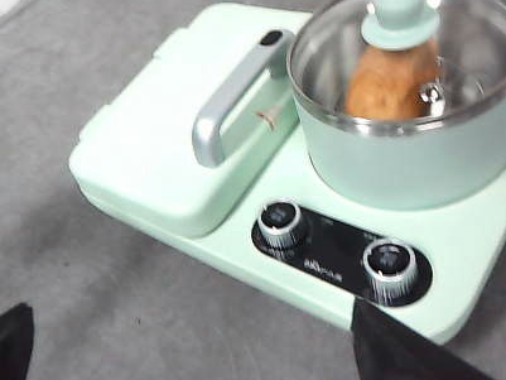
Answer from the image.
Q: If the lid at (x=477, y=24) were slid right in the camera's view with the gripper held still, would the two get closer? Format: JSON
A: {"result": "no"}
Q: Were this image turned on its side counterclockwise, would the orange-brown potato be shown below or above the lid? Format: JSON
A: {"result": "below"}
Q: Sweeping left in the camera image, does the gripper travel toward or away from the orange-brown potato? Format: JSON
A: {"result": "away from"}
